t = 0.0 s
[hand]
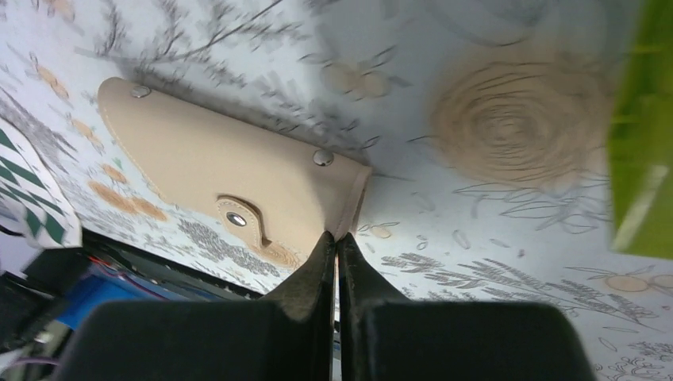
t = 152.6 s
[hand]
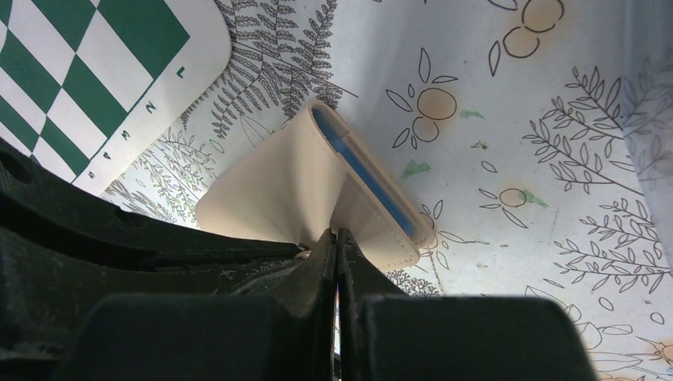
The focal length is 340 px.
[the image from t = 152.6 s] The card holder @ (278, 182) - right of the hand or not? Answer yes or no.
no
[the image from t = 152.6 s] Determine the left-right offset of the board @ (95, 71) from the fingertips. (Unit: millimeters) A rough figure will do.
126 mm to the left
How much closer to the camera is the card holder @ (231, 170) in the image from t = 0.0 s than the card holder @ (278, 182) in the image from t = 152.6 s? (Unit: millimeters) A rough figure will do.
23 mm
